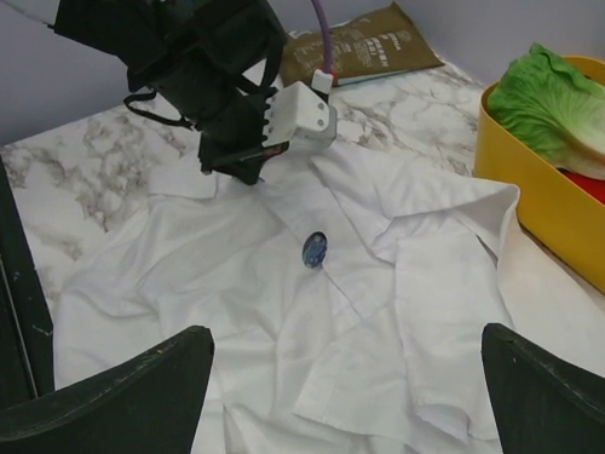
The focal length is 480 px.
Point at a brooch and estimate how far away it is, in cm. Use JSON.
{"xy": [313, 248], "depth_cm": 53.7}
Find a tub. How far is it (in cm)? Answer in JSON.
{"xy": [578, 241], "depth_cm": 51.1}
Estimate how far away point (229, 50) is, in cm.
40.2
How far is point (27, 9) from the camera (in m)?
0.34
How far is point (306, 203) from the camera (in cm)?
62.3
